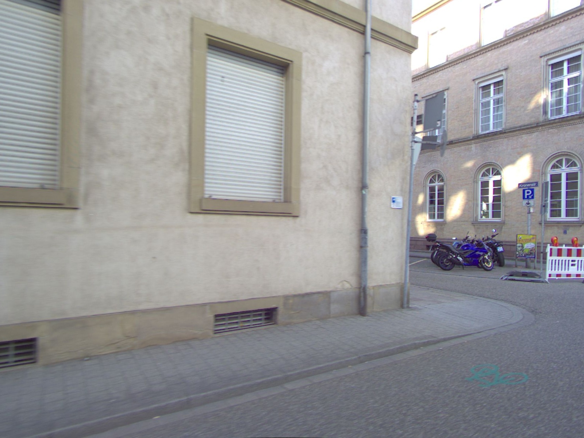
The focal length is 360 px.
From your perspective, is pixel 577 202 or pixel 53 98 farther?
pixel 577 202

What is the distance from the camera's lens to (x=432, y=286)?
912cm

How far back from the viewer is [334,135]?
587 cm

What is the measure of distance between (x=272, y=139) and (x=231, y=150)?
0.72m

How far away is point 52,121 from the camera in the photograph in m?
3.76

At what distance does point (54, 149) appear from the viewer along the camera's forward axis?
3750 millimetres

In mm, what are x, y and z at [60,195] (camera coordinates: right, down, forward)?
(-2452, -243, 3770)

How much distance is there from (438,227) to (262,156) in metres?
16.9

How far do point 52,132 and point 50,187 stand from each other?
1.83 feet

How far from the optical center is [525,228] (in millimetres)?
16124

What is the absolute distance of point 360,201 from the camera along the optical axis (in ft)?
19.9

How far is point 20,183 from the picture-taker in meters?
3.70

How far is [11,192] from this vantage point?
355 centimetres

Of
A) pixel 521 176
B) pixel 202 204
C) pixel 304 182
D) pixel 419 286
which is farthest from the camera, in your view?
pixel 521 176

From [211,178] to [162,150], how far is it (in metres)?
0.79

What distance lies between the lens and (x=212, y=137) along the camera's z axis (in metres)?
4.91

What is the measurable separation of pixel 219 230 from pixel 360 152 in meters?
2.83

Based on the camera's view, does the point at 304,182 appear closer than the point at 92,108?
No

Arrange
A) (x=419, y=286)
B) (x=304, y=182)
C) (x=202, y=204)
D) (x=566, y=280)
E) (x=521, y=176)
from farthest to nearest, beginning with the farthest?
1. (x=521, y=176)
2. (x=566, y=280)
3. (x=419, y=286)
4. (x=304, y=182)
5. (x=202, y=204)

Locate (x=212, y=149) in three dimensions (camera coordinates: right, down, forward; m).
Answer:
(-1.09, -0.91, 4.90)

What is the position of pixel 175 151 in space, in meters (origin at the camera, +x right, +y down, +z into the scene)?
(-1.46, -0.81, 4.47)

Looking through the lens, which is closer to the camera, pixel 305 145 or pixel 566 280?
pixel 305 145

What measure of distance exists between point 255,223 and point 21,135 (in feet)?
9.30
